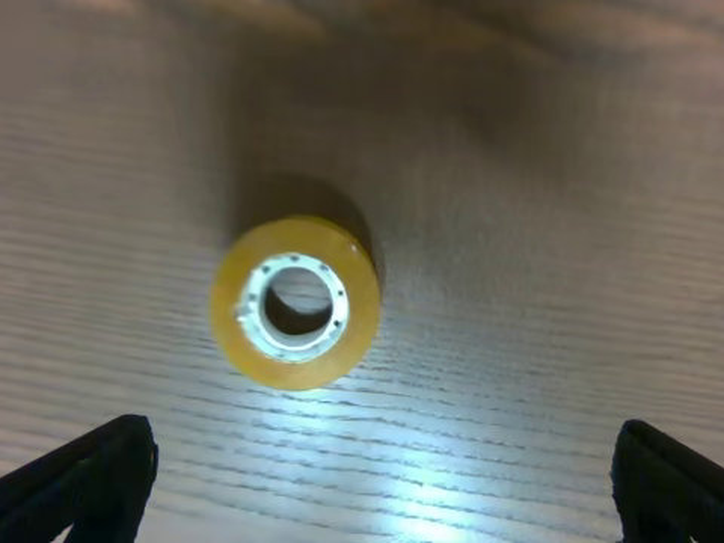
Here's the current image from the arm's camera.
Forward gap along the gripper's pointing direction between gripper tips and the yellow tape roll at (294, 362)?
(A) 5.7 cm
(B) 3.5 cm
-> A
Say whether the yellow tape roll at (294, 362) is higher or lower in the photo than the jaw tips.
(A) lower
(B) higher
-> B
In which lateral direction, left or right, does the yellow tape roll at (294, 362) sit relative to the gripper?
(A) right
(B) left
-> B
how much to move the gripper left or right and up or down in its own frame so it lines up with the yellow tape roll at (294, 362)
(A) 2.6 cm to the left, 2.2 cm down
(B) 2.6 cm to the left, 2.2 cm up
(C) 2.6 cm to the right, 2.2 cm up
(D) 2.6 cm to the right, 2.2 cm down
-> A
